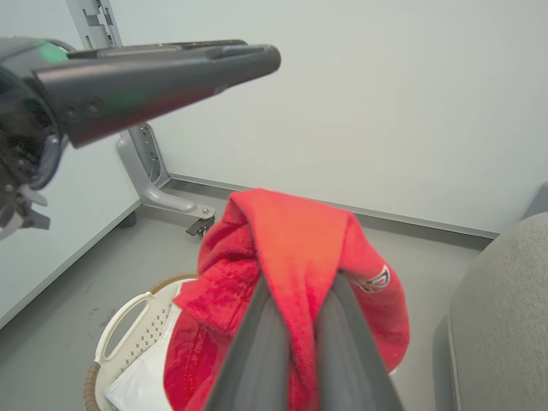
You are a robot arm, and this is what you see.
Give the depth of the white slotted plastic basket at (155, 329) relative to the camera.
a: 16.4 cm b: 49.3 cm c: 28.5 cm d: 85.4 cm
b
Camera distance of pixel (382, 248)?
a: 71.1 cm b: 32.6 cm c: 155.3 cm d: 339.3 cm
a
How far do you reckon the white slotted plastic basket at (155, 329) is from pixel (474, 94)?
a: 68.9 cm b: 32.9 cm
a
I'd like the distance from the camera to pixel (322, 80).
a: 56.4 cm b: 26.4 cm c: 12.3 cm d: 120.6 cm
a
Compute the depth of pixel (254, 61) in camera coordinates.
a: 3.8 cm b: 6.5 cm c: 11.2 cm
c
For pixel (158, 260) and pixel (525, 150), whose distance to the camera is larger?
a: pixel (525, 150) b: pixel (158, 260)
b
